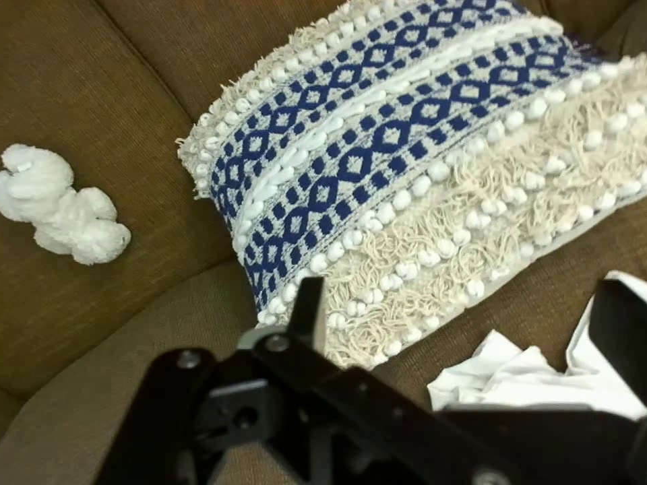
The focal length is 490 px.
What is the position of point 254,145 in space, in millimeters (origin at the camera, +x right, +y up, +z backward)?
(-79, 112, -581)

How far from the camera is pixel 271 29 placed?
664 millimetres

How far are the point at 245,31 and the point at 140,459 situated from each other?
0.664m

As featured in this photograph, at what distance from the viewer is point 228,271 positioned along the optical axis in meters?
0.783

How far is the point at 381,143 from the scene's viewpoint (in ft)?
1.511

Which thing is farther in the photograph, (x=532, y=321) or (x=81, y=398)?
(x=81, y=398)

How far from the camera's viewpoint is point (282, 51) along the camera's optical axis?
0.630 m

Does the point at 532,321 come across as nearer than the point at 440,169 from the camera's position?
No

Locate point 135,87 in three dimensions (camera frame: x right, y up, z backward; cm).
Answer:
(-24.9, 20.7, -68.3)

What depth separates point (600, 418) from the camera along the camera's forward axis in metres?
0.089

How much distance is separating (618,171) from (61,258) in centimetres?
74.7

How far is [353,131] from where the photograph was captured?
1.589 ft

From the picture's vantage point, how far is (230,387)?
111 mm

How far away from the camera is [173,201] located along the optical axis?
0.753 m

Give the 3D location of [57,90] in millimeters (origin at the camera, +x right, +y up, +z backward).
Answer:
(-341, 196, -668)

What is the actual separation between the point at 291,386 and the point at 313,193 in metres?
0.393

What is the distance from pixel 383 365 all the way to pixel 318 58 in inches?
14.34

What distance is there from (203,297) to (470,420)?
701 millimetres

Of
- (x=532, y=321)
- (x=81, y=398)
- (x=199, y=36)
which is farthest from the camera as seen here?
(x=81, y=398)

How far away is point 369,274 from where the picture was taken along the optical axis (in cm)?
42.8

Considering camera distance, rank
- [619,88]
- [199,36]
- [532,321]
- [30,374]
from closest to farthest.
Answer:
[619,88] → [532,321] → [199,36] → [30,374]

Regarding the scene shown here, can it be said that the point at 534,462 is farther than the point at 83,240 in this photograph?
No

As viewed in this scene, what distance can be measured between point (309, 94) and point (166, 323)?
0.409m
